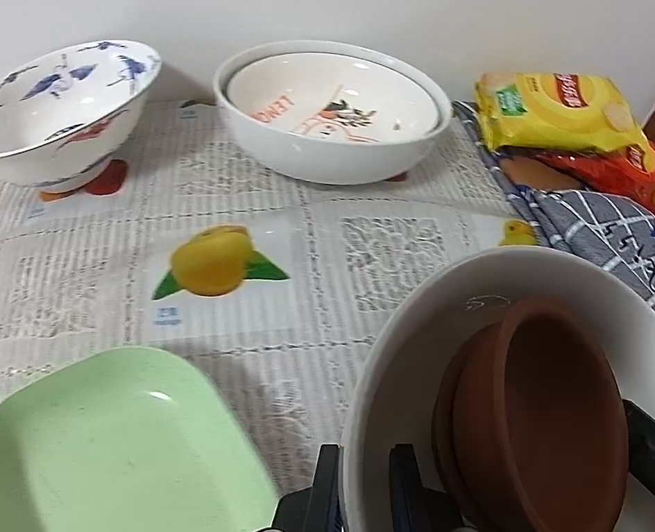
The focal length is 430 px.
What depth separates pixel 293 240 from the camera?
0.963ft

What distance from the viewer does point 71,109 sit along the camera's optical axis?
0.339 m

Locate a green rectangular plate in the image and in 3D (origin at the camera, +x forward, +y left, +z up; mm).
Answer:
(109,478), at (172, 111, -98)

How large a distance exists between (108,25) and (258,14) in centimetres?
14.5

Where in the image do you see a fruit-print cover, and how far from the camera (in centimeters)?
[213, 270], 26.9 centimeters

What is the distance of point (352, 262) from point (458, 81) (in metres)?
0.304

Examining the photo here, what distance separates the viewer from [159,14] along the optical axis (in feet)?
1.099

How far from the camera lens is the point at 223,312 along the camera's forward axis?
25.7cm

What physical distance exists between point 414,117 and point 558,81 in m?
0.178

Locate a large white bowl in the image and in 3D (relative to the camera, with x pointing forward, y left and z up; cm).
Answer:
(644, 341), at (11.2, -10.4, -2.0)

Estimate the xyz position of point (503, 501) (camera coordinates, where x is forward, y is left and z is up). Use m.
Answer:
(0.075, -0.037, -0.049)

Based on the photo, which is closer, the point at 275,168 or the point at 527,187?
the point at 275,168

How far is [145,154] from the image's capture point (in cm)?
34.7

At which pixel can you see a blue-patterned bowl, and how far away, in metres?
(60, 117), 0.335 metres

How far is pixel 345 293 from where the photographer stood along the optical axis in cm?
28.0

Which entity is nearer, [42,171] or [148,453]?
[148,453]

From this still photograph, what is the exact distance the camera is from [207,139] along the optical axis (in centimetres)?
36.9

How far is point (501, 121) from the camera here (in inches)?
14.96

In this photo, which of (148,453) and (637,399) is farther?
(148,453)

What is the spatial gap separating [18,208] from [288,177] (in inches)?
9.29

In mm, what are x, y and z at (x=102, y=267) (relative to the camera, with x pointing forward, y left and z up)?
(265, 154, 5)
